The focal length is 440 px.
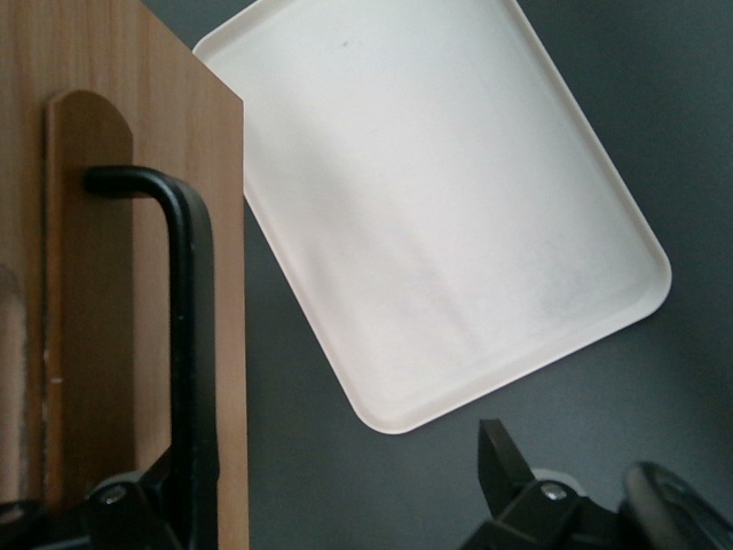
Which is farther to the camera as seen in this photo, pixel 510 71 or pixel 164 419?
pixel 510 71

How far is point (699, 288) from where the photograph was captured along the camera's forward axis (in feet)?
1.091

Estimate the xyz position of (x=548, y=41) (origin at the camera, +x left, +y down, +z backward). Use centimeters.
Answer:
(-14.0, -18.6, -34.8)

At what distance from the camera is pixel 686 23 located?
0.331 m

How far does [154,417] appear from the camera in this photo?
0.146m

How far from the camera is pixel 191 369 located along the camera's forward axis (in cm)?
11.4

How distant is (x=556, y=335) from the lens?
1.149 ft

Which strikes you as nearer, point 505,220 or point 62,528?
point 62,528

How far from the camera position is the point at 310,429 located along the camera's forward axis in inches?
15.15

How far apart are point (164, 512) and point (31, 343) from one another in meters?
0.054

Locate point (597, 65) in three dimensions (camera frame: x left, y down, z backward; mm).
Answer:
(-176, -164, -342)

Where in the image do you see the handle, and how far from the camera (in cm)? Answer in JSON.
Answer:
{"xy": [189, 345], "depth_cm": 11.4}

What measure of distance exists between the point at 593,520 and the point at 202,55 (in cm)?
43.5

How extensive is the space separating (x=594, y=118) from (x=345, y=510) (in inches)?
15.11

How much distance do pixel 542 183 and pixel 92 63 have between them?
31.0 cm

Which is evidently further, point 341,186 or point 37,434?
point 341,186

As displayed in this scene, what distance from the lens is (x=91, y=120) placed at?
0.420ft

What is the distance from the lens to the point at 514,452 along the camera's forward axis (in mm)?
112
